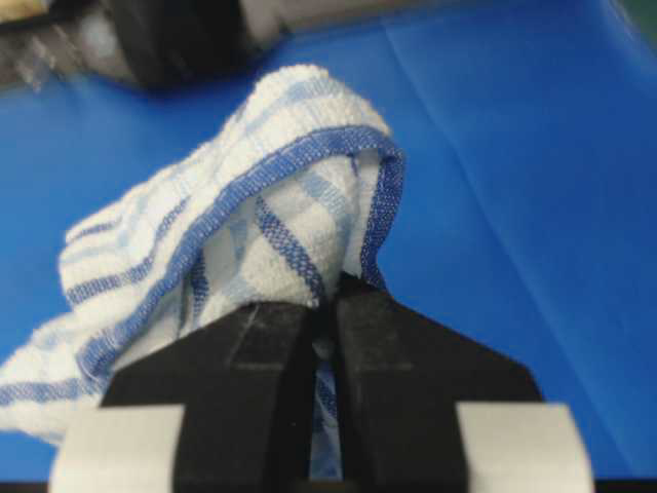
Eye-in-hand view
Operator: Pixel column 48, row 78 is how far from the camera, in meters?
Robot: 0.628 meters
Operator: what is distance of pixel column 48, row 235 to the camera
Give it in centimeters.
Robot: 49.0 centimeters
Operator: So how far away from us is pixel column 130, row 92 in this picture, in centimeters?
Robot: 60.2 centimeters
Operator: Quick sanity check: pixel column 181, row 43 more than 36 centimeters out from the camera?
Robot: Yes
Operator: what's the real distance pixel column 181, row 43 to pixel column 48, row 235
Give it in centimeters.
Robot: 21.3 centimeters
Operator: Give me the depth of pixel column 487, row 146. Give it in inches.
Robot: 19.9 inches
